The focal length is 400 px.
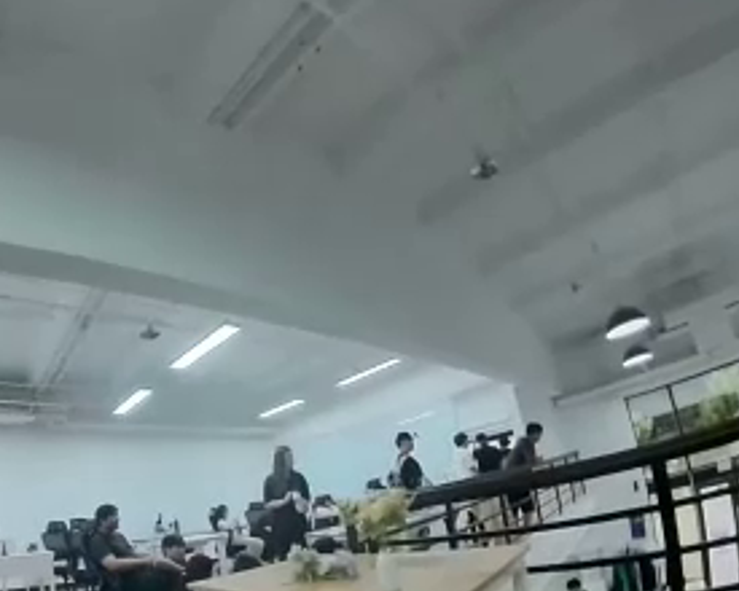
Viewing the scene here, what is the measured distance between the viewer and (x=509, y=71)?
3023 mm

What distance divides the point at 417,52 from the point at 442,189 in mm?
1505

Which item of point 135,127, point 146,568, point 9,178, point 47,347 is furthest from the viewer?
point 47,347

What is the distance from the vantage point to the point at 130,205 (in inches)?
64.43

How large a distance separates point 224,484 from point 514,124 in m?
6.249

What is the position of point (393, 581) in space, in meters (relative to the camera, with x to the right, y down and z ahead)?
(0.113, 0.800, 1.006)

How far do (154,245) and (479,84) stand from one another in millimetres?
2617

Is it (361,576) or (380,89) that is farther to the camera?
(380,89)

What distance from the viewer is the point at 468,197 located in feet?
13.871

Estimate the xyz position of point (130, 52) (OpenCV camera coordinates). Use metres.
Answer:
(-1.138, -1.357, 1.842)

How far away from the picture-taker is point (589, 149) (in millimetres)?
3978

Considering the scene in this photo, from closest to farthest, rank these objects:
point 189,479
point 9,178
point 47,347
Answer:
point 9,178 < point 47,347 < point 189,479

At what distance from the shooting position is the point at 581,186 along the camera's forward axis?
14.563 feet

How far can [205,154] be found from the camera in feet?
7.157

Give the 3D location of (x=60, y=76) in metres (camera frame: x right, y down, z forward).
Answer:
(-1.395, -1.183, 1.598)

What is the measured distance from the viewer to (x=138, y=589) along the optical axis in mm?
2266

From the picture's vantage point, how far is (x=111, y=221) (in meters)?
1.521

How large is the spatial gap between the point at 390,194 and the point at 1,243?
3.258 m

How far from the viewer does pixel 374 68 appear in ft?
8.927

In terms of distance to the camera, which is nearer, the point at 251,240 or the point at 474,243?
the point at 251,240

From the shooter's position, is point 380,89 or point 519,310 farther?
point 519,310

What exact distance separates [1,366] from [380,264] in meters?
4.870

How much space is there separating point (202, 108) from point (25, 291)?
2.502m
